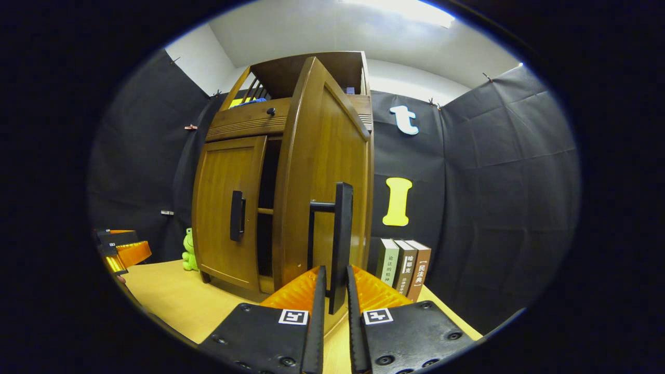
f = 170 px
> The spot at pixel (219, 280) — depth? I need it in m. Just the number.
0.470
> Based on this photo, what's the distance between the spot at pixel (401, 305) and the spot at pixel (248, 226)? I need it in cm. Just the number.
42.9
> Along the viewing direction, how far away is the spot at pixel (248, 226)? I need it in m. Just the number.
0.398
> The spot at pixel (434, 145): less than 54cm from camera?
No.
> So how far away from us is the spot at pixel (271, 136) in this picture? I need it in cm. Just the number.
43.7
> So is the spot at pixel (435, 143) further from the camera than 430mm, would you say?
Yes.
